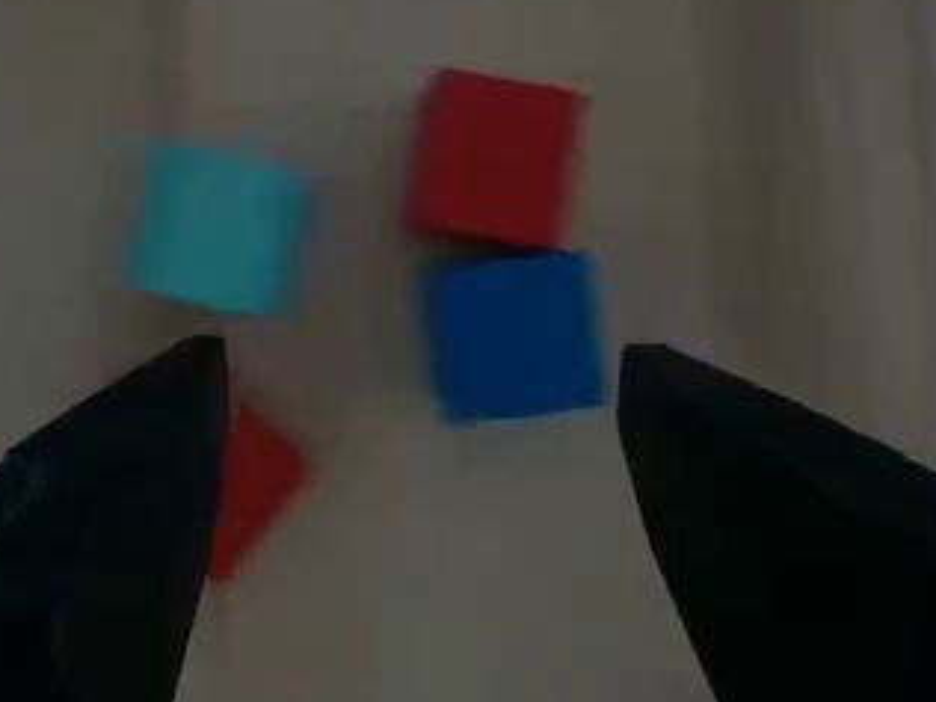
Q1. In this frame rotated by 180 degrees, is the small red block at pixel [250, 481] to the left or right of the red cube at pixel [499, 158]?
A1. right

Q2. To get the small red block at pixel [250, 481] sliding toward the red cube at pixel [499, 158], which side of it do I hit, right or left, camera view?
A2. left

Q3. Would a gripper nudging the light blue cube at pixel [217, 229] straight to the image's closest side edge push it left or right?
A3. left

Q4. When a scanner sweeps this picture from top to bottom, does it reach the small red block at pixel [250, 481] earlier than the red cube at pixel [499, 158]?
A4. no

